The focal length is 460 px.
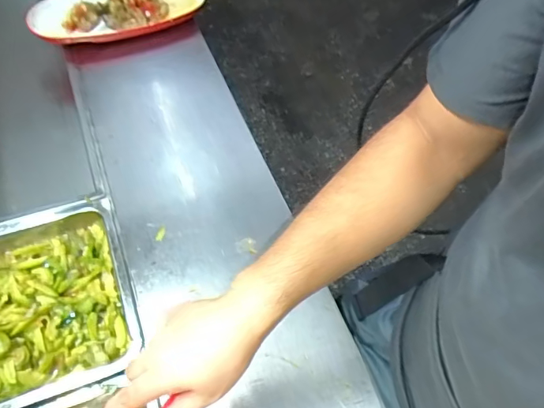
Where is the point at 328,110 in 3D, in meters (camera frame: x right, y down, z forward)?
(0.225, -0.369, 1.837)

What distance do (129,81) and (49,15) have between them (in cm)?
21.4

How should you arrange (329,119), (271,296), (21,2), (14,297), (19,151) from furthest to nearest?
(329,119), (21,2), (19,151), (14,297), (271,296)

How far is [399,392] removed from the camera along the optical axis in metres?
0.495

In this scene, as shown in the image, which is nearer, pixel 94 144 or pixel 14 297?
pixel 14 297

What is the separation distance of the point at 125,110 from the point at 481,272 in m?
0.645

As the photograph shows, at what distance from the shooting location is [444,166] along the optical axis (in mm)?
388

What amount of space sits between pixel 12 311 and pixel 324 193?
439 millimetres

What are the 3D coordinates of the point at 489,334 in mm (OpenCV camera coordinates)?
(145, 87, 301)

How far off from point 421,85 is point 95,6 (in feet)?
4.978

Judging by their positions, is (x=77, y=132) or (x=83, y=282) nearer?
(x=83, y=282)

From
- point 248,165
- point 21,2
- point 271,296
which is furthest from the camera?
point 21,2

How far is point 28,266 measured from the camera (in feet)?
2.097

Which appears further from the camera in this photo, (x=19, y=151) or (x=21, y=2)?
(x=21, y=2)

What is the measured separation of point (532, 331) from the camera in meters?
0.272

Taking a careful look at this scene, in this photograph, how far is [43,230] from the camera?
670mm

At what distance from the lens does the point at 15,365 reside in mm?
548

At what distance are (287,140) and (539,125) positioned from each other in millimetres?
1505

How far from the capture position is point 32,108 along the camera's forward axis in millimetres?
802

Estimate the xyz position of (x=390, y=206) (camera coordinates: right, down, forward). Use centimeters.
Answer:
(10.2, 0.2, 39.5)

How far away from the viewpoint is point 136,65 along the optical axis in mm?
839

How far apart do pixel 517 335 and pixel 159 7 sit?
852mm

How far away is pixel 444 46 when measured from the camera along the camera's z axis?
0.348 m
